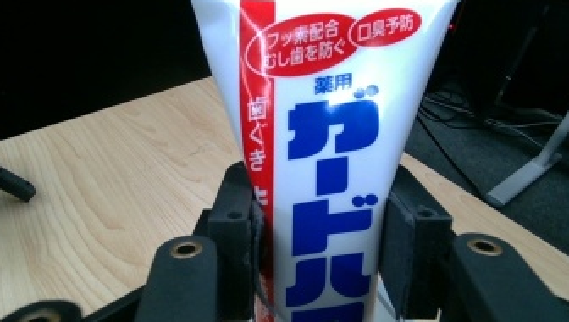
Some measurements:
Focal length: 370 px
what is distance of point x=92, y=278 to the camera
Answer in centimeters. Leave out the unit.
32.3
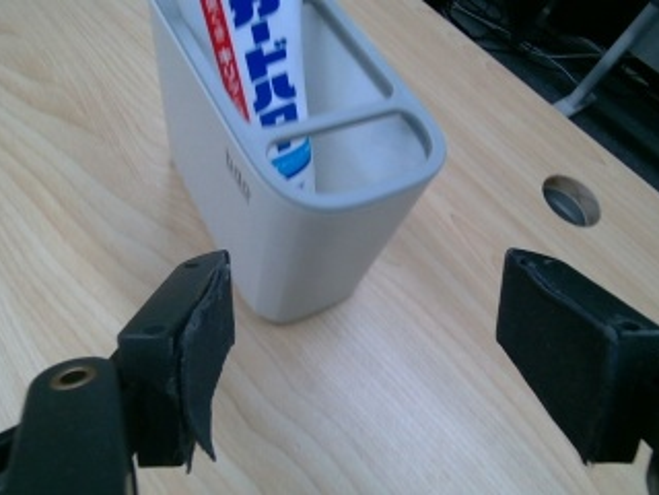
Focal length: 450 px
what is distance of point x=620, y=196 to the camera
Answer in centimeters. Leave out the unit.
36.5
